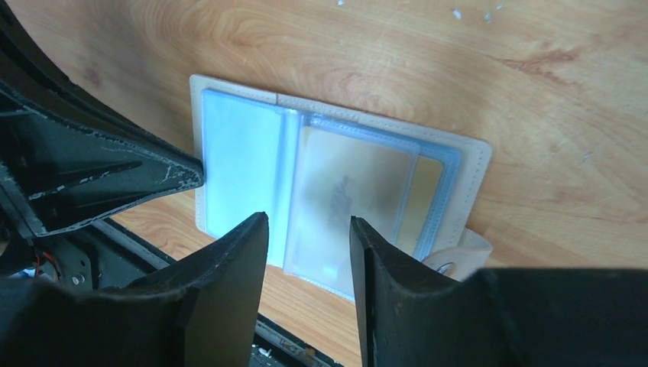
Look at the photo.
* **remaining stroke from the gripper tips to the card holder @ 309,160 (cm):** 3
